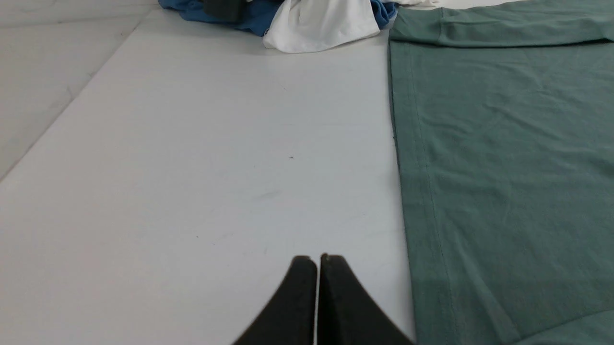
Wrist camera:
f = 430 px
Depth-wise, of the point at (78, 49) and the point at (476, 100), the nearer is the point at (476, 100).
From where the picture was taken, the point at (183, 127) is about 433 mm away.
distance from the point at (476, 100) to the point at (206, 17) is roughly 420 mm
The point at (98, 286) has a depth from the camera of 286 mm.
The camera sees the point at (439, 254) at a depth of 277 mm.
